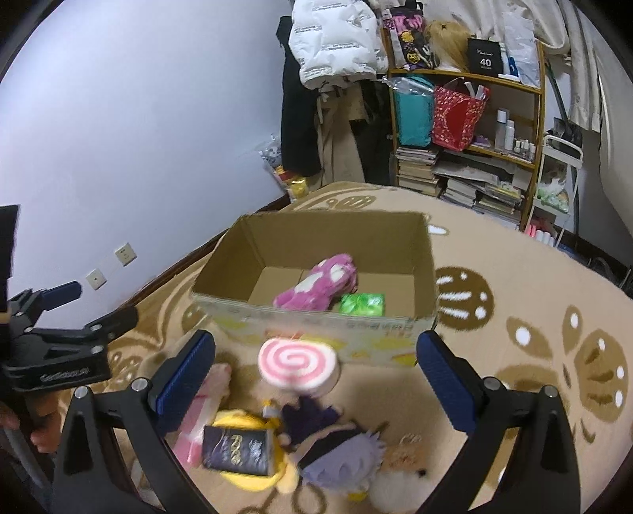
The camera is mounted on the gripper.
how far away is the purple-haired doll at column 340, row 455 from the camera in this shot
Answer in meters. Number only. 0.155
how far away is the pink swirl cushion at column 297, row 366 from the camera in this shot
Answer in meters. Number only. 0.222
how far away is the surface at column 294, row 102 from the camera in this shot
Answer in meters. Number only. 0.933
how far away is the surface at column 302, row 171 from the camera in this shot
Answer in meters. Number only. 1.146
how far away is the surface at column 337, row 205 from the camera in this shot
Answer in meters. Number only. 0.559
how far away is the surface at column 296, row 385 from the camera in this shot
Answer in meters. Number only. 0.209
